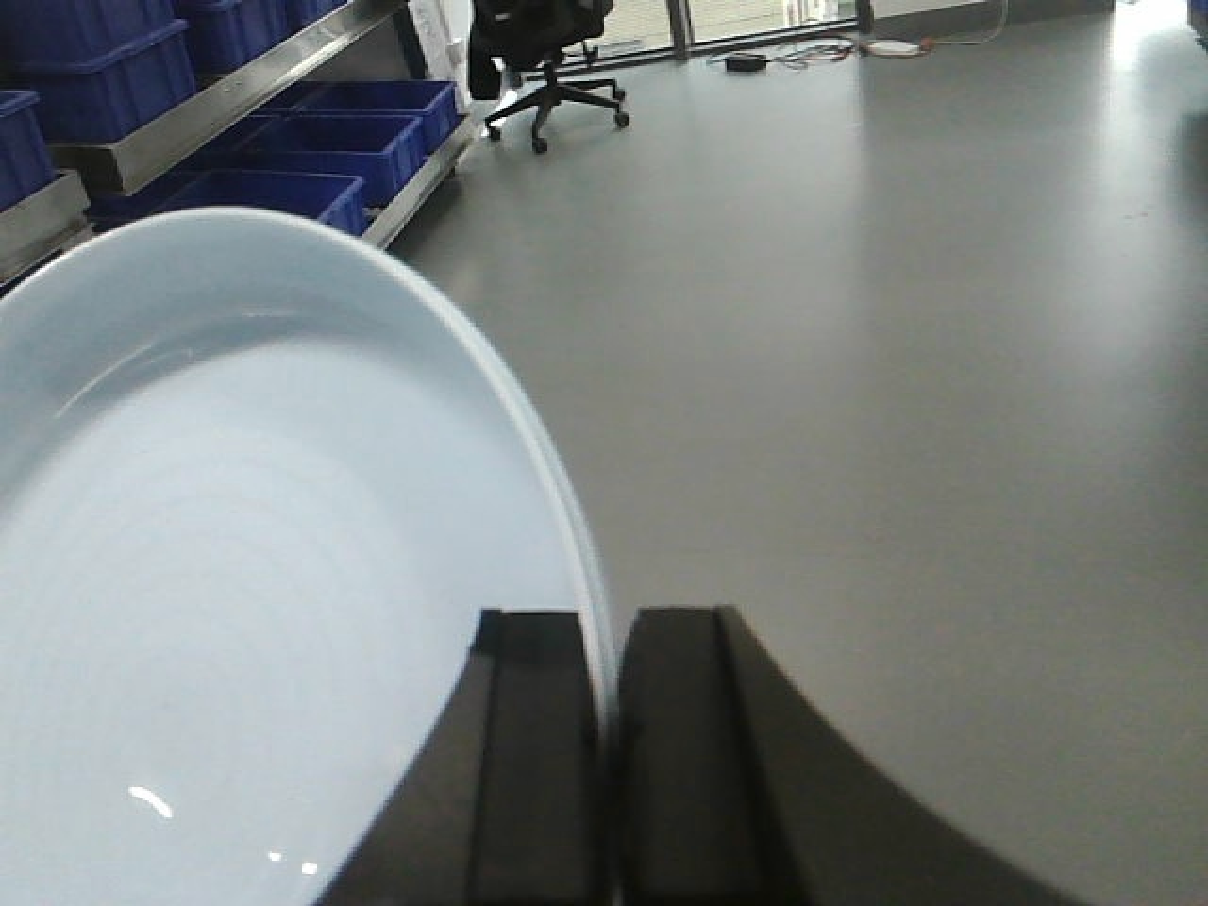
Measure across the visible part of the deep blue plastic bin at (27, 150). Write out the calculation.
Actual span ≈ 18.2 cm
Endpoints: (27, 91), (27, 195)
Span in the image = 195 − 91 = 104 px
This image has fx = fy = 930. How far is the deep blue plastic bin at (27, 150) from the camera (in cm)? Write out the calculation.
Distance = focal length × actual span / span in the image = 930 × 18.2 / 104 = 162.8 cm
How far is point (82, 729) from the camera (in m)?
0.18
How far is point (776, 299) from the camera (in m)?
2.24
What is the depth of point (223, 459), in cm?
18.2
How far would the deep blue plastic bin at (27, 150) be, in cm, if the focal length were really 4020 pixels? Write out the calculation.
Distance = focal length × actual span / span in the image = 4020 × 18.2 / 104 = 703.5 cm
